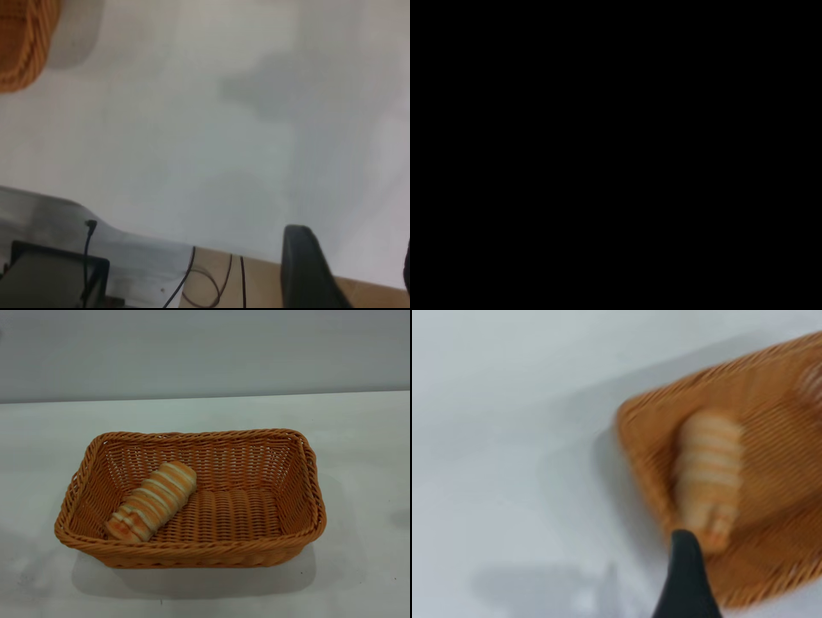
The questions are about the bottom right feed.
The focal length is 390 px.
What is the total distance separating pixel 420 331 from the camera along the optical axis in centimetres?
42.0

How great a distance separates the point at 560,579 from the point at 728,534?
166 millimetres

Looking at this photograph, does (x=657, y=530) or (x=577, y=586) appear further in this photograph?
(x=657, y=530)

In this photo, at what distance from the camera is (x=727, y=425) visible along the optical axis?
1.294 feet

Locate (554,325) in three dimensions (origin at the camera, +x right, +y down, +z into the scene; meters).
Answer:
(-0.076, -0.165, 0.455)

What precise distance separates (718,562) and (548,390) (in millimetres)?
250

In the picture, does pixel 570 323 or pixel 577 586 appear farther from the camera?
pixel 570 323

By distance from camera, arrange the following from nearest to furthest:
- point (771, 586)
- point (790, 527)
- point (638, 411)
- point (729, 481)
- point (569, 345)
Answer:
point (771, 586) → point (638, 411) → point (729, 481) → point (790, 527) → point (569, 345)

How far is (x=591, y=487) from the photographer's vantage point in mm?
412

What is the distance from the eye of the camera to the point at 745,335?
0.51 m

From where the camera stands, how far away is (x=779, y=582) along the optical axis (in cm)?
31.9

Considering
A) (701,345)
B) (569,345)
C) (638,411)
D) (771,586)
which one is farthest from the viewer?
(701,345)

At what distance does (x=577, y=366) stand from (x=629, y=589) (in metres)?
0.25

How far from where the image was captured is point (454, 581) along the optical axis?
1.192 feet

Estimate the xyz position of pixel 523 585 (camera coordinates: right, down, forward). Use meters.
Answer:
(-0.092, 0.110, 0.374)

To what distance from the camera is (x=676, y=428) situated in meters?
0.42

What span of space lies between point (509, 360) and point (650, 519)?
0.757ft

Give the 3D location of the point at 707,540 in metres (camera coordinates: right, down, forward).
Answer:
(0.079, 0.065, 0.359)

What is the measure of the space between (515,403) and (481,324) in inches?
3.95

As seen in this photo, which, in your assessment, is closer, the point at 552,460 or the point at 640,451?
the point at 640,451

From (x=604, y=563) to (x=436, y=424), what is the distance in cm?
21.8

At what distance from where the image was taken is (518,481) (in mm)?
399

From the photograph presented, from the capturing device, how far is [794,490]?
43.3cm
